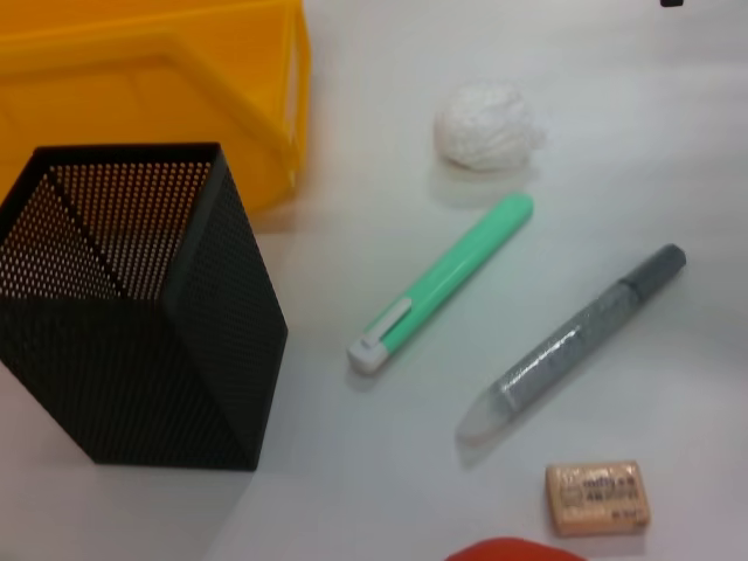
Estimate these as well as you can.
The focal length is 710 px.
**Question:** Identify the white paper ball and give its position relative to the camera as x, y, z in m, using the axes x right, y up, z backward.
**Answer:** (0.061, 0.078, -0.367)

